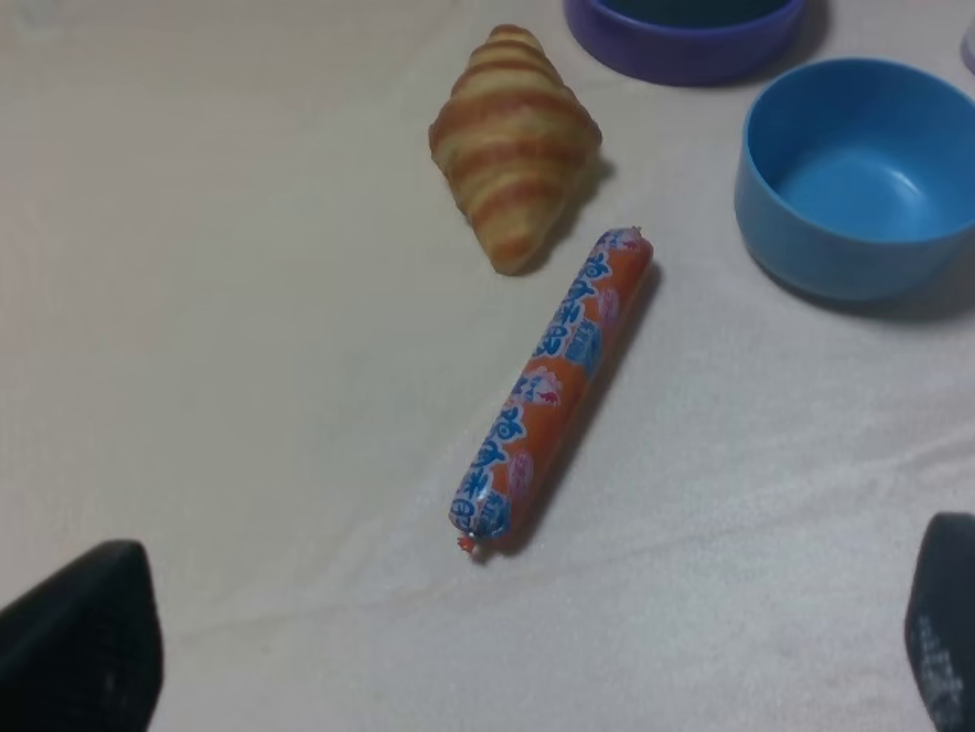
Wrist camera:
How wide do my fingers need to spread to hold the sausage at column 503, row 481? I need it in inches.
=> 1.1 in
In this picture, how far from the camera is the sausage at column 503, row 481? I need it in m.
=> 0.361 m
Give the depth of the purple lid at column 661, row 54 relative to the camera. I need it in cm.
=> 49.8 cm
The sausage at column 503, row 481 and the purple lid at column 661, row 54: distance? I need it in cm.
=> 26.7 cm
